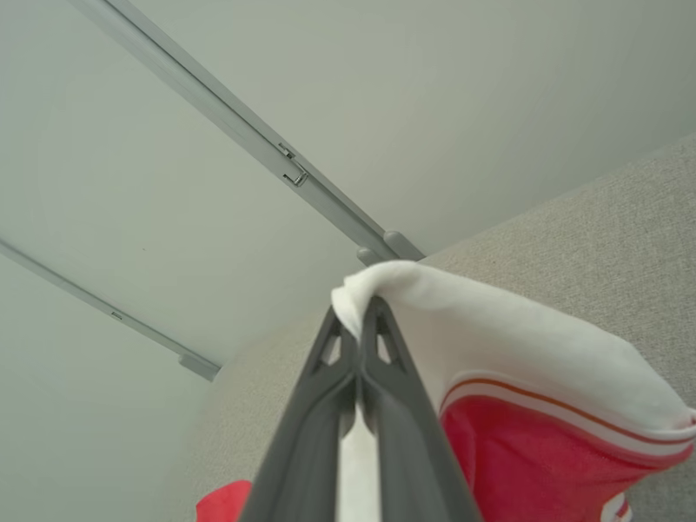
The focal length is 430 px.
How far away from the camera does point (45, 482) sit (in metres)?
1.060

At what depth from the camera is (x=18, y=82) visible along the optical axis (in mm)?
687

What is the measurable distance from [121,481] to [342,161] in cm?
109.6

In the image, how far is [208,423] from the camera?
55.1 centimetres

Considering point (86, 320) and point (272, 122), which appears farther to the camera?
point (86, 320)

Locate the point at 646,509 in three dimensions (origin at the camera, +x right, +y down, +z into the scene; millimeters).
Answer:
(121, 101, 169)

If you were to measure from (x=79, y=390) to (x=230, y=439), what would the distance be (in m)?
0.935

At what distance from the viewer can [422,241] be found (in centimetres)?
81.5

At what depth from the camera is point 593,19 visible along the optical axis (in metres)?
0.469

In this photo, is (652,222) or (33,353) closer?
(652,222)

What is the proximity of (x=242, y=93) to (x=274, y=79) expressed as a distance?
6.3 centimetres

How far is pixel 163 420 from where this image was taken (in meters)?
1.280

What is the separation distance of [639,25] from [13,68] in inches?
34.34

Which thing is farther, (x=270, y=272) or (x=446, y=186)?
(x=270, y=272)

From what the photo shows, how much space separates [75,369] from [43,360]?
3.23 inches

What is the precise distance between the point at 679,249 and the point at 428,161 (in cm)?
47.4

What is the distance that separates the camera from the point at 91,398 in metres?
1.176

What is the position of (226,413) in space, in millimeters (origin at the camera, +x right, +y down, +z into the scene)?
(-150, 188, 521)

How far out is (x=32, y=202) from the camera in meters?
0.918

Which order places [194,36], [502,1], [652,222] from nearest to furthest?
[652,222], [502,1], [194,36]

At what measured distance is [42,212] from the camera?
0.937 metres

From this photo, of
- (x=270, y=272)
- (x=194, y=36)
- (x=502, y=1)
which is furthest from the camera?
(x=270, y=272)

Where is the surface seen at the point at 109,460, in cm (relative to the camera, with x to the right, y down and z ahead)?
(-66.5, 55.7, 116.2)
